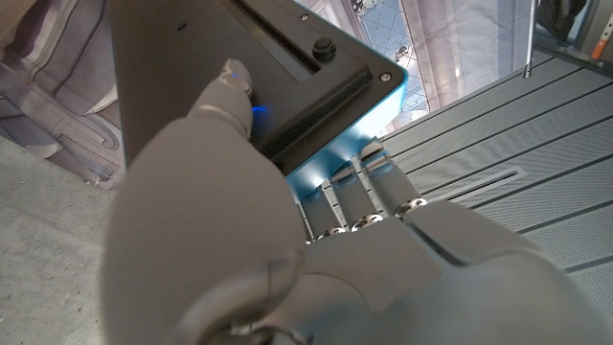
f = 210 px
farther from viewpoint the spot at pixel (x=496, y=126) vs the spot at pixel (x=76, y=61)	spot at pixel (x=496, y=126)
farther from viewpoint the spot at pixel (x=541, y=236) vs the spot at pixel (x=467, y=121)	spot at pixel (x=467, y=121)
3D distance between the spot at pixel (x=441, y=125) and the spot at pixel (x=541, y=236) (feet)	3.4
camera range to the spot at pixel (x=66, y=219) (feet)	2.8
